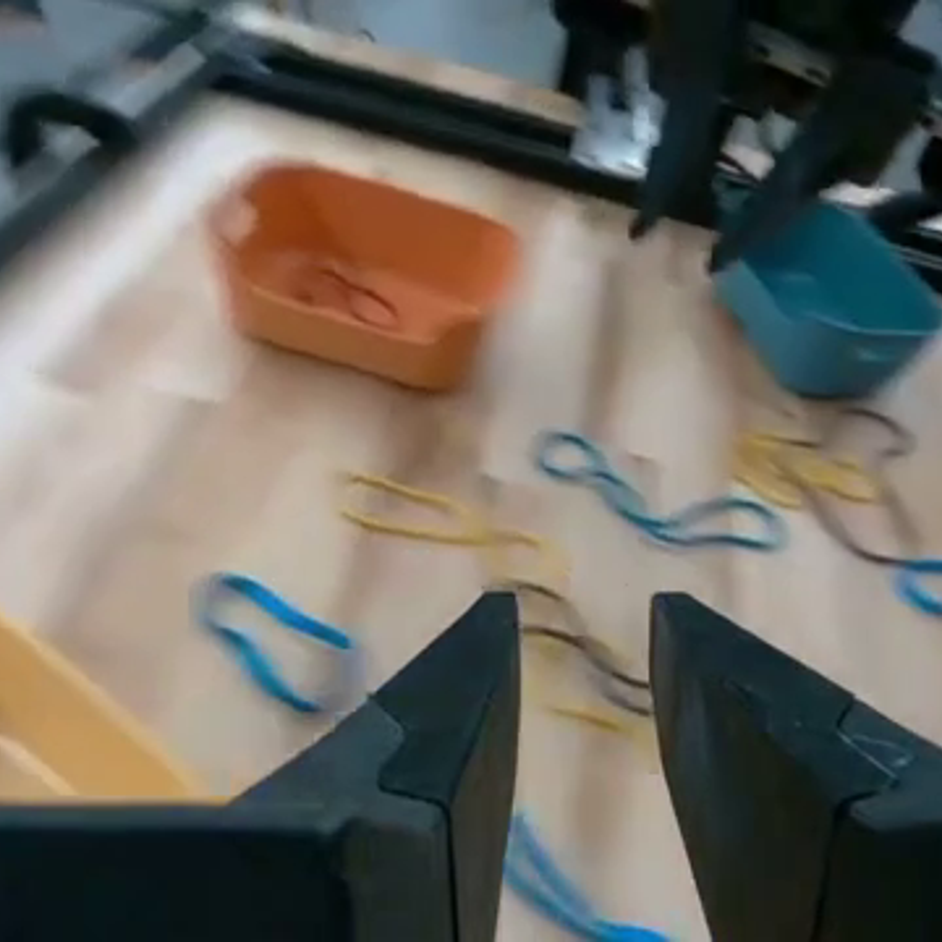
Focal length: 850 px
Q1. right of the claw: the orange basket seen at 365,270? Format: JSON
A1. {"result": false}

